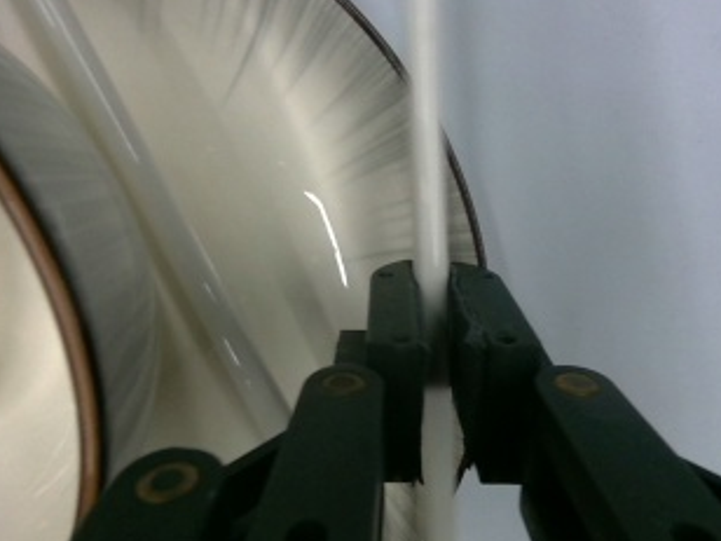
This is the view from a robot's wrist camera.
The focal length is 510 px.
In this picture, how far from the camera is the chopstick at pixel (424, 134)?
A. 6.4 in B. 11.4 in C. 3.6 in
C
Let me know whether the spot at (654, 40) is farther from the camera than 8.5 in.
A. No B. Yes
A
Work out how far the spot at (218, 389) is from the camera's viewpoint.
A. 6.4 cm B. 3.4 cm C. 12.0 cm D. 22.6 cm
C
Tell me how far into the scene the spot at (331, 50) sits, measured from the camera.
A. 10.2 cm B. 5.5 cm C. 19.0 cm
A
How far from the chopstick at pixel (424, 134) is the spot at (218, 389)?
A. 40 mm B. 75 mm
B
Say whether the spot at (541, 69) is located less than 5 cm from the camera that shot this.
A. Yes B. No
B
